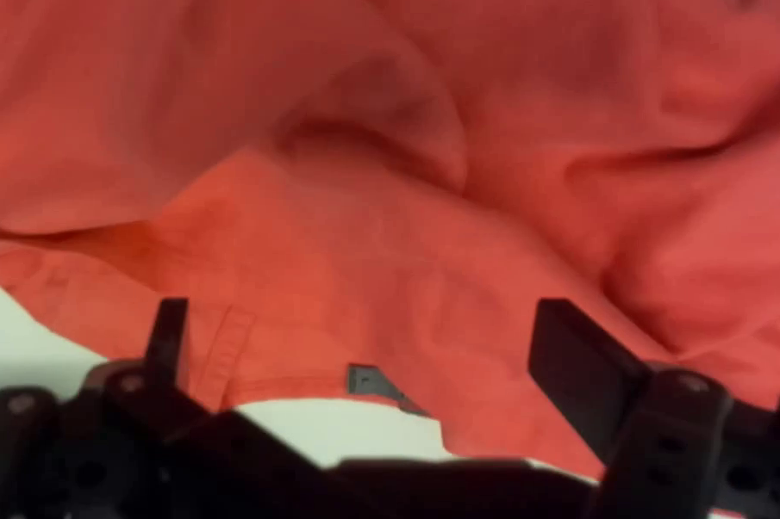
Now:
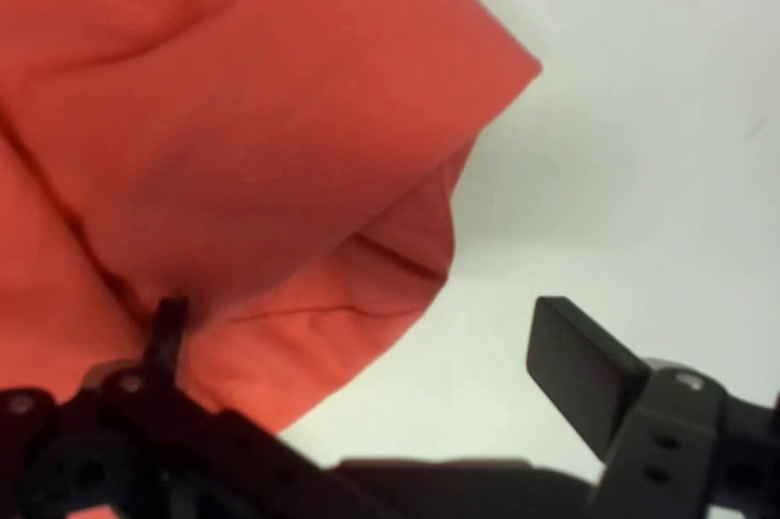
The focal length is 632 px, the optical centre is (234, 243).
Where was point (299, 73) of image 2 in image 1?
out of view
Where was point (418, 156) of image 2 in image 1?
out of view
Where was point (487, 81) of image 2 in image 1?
out of view
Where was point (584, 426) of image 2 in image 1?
on the gripper
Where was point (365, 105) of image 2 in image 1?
out of view
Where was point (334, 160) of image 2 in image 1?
out of view
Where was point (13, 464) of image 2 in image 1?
on the gripper
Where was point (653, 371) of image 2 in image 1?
on the gripper
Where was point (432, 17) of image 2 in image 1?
out of view
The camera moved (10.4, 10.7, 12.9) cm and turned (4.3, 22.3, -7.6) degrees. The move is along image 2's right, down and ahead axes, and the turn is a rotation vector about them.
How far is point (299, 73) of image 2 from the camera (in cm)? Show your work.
In image 1: out of view, so can't triangulate
Depth by eye ≈ 14.6 cm
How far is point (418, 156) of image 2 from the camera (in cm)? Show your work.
In image 1: out of view, so can't triangulate
Depth by eye ≈ 14.9 cm
